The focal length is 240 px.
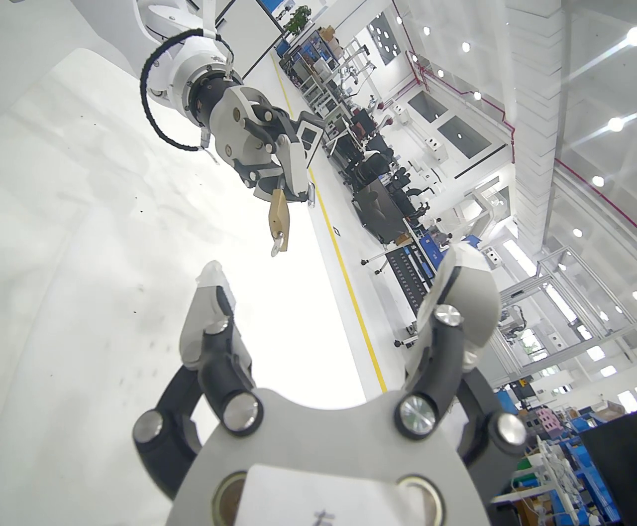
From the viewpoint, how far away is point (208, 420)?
239 millimetres

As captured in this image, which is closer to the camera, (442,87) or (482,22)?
(482,22)

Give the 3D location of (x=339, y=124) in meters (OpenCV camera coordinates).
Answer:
(0.394, -2.918, 5.315)

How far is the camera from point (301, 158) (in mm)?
216

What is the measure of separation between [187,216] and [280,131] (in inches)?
9.67

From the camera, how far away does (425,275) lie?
9.411 ft

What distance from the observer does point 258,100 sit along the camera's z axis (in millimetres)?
231

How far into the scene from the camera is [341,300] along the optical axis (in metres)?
2.237

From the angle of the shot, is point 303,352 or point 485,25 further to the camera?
point 485,25

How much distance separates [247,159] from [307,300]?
1.108 feet

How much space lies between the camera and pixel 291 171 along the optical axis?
213 mm

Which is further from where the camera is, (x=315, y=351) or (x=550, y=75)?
(x=550, y=75)

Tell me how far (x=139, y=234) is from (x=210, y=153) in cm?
28.6

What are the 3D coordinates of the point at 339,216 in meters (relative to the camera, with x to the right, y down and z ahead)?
(0.269, -0.555, 3.613)

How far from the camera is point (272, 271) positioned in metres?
0.468

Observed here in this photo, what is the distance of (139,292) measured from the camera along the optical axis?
0.256m

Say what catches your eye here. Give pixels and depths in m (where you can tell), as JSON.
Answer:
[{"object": "small silvery key", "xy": [274, 248]}, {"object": "brass padlock", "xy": [279, 214], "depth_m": 0.205}]

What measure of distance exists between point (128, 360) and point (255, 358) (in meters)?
0.154
